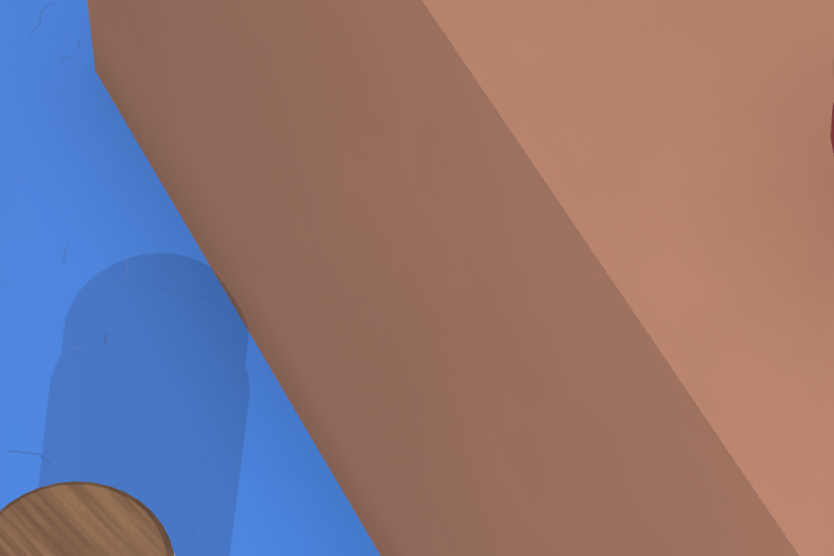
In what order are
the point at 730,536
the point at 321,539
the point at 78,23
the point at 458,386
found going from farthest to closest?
the point at 78,23 → the point at 321,539 → the point at 458,386 → the point at 730,536

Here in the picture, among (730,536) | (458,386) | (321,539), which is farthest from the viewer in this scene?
(321,539)

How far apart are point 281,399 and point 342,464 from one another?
0.045 m

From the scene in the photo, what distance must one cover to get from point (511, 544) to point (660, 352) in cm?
17.5

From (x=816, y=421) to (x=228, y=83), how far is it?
30.7cm

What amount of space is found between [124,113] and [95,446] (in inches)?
5.32

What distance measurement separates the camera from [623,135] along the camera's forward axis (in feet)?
2.106

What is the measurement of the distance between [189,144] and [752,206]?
0.339m

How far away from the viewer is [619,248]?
625 mm

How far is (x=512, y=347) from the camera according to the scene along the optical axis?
704mm

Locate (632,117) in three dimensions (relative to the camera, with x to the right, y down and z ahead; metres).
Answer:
(0.049, -0.037, 0.645)

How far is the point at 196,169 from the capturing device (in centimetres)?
93.9

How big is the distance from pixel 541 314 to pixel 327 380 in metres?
0.225

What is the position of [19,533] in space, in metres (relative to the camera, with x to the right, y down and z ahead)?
(-0.108, 0.070, 0.764)

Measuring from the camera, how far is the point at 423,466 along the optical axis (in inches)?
32.47

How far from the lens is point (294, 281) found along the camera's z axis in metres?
0.879

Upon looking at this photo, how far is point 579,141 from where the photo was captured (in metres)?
0.641

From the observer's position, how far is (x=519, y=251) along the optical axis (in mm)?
670

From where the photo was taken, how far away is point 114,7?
956 millimetres

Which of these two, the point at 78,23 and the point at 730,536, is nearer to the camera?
the point at 730,536

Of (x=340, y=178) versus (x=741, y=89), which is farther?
(x=340, y=178)

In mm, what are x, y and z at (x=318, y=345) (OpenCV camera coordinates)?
(-31, 21, 883)
